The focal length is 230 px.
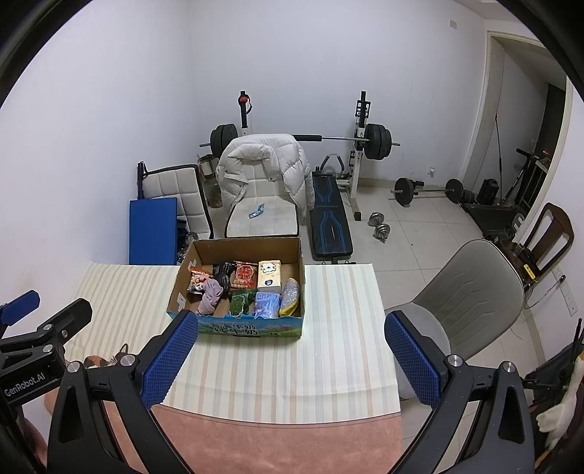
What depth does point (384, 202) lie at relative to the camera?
2080mm

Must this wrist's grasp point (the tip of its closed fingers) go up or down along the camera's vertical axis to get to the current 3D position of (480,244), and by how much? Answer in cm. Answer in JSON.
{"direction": "up", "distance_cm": 4.7}

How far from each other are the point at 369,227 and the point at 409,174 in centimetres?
95.7

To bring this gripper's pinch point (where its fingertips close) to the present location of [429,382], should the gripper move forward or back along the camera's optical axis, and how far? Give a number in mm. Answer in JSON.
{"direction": "back", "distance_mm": 69}

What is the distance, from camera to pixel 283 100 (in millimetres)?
1675

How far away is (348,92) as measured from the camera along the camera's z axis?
159.6 centimetres

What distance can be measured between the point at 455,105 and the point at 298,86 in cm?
161.4

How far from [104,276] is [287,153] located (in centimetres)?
115.8

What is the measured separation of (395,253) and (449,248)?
0.591 meters

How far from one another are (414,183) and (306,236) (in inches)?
56.62

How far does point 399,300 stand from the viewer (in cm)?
135.2

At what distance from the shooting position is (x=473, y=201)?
2027mm

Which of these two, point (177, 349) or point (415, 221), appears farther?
point (415, 221)

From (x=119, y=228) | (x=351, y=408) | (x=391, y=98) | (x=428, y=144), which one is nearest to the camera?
(x=351, y=408)

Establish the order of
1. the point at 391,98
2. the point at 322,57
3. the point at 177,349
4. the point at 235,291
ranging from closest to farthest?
the point at 177,349 → the point at 235,291 → the point at 322,57 → the point at 391,98

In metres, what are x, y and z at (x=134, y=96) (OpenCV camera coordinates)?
(-0.875, -0.853, 0.823)

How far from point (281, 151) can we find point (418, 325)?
3.874 feet

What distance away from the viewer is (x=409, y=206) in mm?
2052

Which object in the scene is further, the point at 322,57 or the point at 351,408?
the point at 322,57

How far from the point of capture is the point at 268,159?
129.2 cm

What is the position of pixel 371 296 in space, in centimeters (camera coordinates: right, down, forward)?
(23.3, 14.1, 61.4)

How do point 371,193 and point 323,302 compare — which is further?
point 371,193

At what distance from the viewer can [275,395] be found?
0.436 metres

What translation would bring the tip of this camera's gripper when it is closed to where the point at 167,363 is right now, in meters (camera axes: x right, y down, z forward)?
(-0.052, 0.012, -0.055)

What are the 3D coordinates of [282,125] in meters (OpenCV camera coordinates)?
(-0.069, -1.112, 1.844)

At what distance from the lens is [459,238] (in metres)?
1.736

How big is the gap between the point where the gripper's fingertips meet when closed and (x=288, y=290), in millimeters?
457
